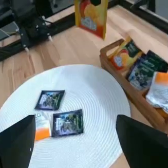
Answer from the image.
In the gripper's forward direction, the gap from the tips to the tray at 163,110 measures 17.1 cm.
